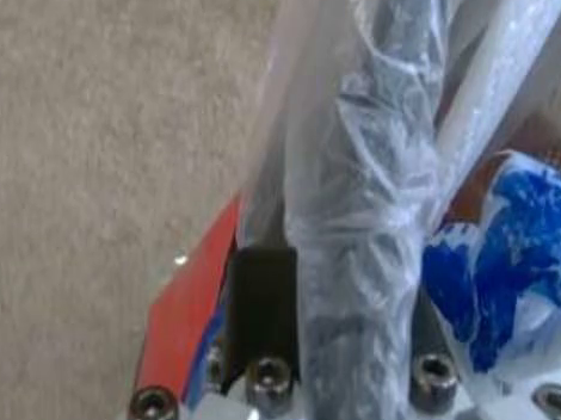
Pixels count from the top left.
- What's the camera depth reading for the surface at 60,164?
- The depth is 43.6 centimeters.
- How far are the surface at 34,218 and the surface at 102,261 from each other?
- Somewhere around 5.3 centimeters.
- So how far away from us is the blue-and-white wad at 553,267 in this picture?
- It's roughly 12.7 centimeters from the lens.
- Depth-wise, the surface at 129,107 or the surface at 542,191: which comes first?
- Should be the surface at 542,191.
